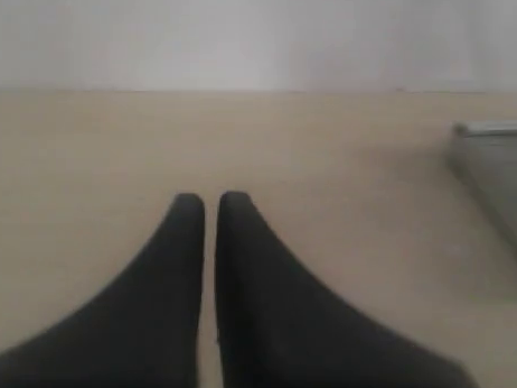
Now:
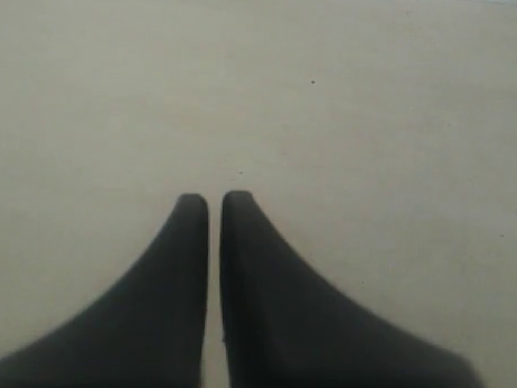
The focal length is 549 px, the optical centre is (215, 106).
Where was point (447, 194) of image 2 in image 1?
hidden
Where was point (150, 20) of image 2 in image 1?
[6, 161]
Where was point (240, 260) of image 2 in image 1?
on the gripper
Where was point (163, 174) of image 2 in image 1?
[34, 320]
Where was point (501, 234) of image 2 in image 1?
hidden
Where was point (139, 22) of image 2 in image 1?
out of view
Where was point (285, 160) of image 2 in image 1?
hidden
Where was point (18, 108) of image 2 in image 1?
out of view
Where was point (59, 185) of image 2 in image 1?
out of view
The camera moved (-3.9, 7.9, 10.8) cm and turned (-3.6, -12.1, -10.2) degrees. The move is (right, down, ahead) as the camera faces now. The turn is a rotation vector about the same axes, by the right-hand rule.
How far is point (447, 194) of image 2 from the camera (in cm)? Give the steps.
Same point in image 1: hidden, so can't triangulate
Estimated depth ≈ 38.6 cm
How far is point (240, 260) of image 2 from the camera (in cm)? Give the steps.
Same point in image 1: it moves with the camera, so can't triangulate
Estimated depth ≈ 8.8 cm
